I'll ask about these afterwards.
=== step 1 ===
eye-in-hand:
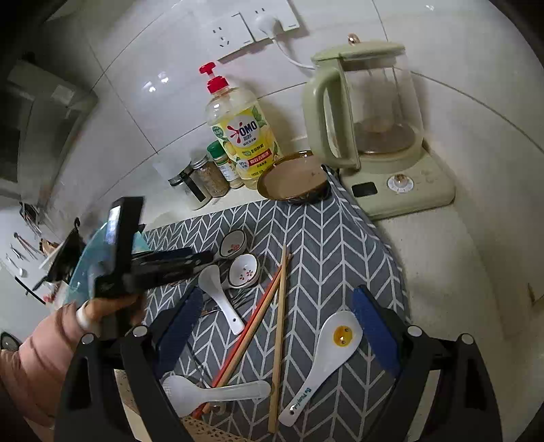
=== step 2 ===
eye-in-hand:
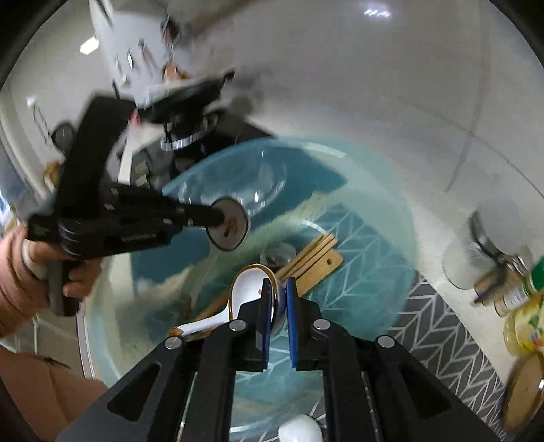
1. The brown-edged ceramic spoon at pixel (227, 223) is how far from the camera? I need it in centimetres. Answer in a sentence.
It's roughly 20.1 centimetres from the lens.
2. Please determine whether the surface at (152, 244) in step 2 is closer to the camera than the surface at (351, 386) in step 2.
nope
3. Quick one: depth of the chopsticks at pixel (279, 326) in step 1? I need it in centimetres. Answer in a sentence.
That's 21.3 centimetres.
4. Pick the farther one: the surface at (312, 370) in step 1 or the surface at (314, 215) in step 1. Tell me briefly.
The surface at (314, 215) in step 1, by depth.
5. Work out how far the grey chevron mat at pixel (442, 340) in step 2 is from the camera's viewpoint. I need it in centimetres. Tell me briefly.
Maybe 16.1 centimetres.
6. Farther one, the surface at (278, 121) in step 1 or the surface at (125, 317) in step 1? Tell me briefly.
Looks like the surface at (278, 121) in step 1.
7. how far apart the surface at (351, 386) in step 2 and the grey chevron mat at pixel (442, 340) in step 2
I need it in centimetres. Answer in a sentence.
It's about 22.2 centimetres.
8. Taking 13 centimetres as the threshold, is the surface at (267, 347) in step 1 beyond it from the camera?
yep
